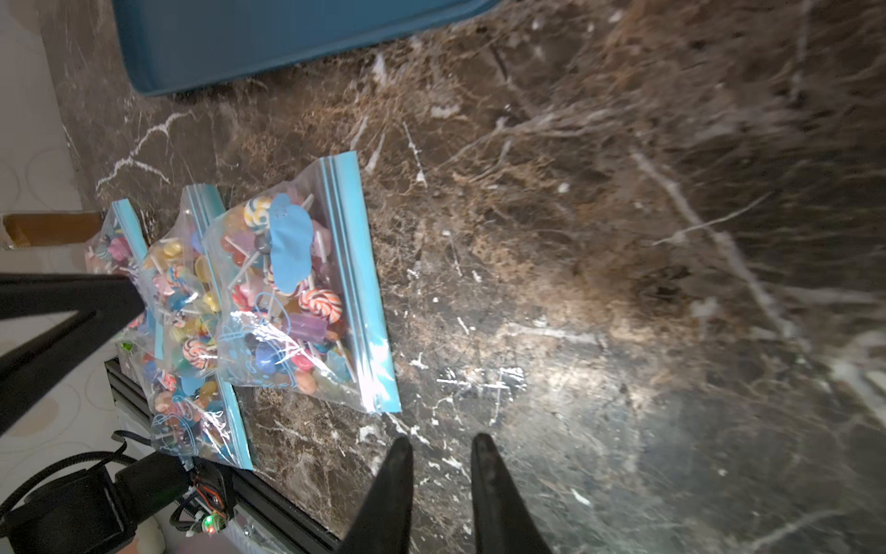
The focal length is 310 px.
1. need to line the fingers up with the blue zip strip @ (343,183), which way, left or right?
left
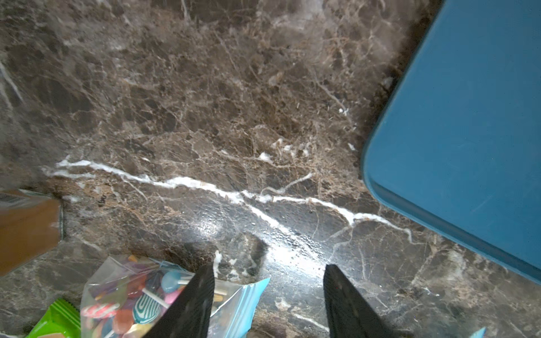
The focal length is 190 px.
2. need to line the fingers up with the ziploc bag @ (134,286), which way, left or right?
left
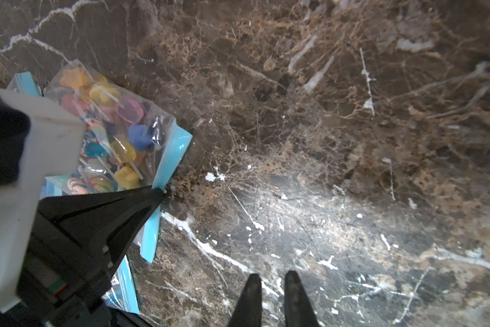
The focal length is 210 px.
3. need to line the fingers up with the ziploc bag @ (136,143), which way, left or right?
left
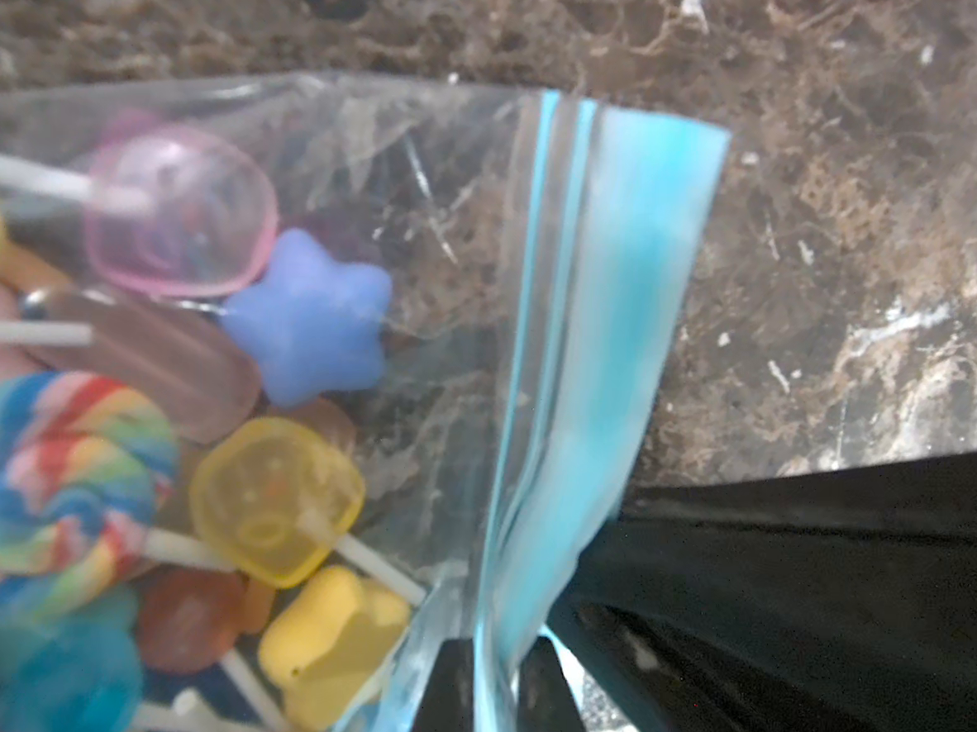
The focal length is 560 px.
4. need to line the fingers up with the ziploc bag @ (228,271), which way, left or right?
left
